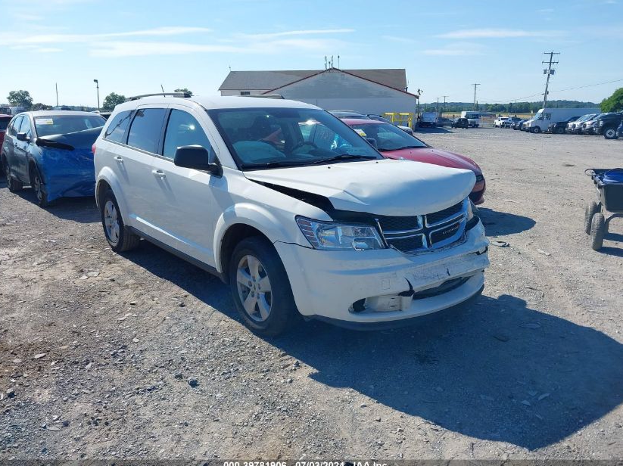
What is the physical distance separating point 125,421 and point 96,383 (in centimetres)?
59

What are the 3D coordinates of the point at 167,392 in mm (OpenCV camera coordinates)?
(-983, 1094, 3708)

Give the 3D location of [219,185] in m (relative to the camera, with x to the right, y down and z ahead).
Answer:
(-0.79, -0.40, 4.62)

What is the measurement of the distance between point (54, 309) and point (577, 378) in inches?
179

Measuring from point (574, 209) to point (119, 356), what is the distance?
26.8ft

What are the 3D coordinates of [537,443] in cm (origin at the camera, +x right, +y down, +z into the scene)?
(129, 120, 310)

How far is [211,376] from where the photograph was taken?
3909mm

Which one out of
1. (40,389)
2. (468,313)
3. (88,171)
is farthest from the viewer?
(88,171)

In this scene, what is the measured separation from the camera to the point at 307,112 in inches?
223

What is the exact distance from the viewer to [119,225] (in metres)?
6.68

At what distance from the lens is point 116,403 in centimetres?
358

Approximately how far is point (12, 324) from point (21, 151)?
7.15m

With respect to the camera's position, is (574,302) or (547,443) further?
(574,302)

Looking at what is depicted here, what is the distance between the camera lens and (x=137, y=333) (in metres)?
4.64

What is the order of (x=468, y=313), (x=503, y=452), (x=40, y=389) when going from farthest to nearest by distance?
(x=468, y=313)
(x=40, y=389)
(x=503, y=452)

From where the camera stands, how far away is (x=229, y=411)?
3.46 metres

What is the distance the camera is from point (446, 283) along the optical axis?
4.19m

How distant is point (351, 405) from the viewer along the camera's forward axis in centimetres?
354

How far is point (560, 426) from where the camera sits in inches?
128

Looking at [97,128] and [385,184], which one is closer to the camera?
[385,184]

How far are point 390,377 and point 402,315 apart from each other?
452mm

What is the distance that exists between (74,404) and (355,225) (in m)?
2.23

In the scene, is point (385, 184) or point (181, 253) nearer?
point (385, 184)
